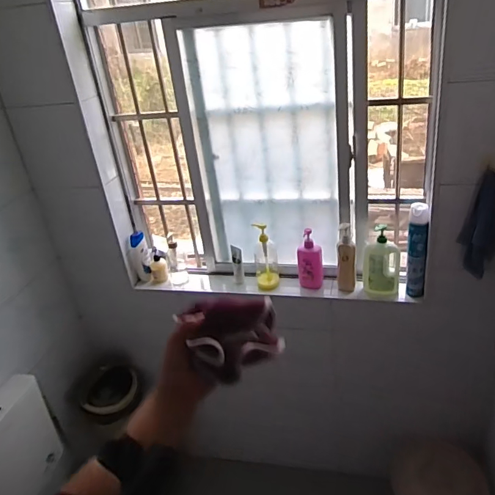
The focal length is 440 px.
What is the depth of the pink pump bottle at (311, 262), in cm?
164.7
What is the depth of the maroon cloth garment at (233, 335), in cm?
58.3
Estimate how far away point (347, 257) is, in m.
1.58
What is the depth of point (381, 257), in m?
1.55
